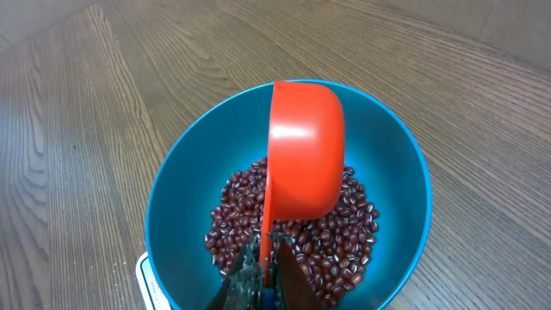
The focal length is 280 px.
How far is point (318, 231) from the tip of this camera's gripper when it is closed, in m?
0.100

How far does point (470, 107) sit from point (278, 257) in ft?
0.944

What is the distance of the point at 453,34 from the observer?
33.7 cm

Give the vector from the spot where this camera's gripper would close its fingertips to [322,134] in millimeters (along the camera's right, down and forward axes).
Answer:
(18, -42, 7)

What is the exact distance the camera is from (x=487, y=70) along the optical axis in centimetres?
29.6

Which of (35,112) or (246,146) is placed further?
(35,112)

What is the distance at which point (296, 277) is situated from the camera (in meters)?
0.067

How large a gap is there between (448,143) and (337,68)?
0.518ft

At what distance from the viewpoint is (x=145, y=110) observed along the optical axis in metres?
0.401

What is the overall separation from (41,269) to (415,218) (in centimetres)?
36.3

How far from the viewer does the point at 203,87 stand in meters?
0.398

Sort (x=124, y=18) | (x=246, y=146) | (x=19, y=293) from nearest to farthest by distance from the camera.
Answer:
(x=246, y=146), (x=19, y=293), (x=124, y=18)

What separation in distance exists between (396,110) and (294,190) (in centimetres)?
23.6

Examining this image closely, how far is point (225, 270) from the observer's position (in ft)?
0.612

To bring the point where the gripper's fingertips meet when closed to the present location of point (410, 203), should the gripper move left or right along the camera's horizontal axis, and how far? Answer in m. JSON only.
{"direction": "right", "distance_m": 0.077}

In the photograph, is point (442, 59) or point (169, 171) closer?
point (169, 171)

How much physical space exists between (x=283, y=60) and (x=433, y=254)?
0.291 m

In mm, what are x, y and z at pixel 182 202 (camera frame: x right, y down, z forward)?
(-66, 35, 201)

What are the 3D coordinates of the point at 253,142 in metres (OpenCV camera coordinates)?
(-0.017, -0.010, 0.240)

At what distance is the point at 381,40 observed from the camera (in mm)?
363

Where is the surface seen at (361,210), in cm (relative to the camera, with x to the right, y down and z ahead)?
(6.2, 4.0, 19.8)

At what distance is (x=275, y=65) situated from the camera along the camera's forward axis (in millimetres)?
387

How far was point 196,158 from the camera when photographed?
21.4 cm

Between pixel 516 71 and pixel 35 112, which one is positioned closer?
pixel 516 71

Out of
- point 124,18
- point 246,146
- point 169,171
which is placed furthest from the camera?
point 124,18

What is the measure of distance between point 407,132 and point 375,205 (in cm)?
6.4

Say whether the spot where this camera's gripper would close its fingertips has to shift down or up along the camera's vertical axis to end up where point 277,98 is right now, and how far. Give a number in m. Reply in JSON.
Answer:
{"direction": "up", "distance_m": 0.056}
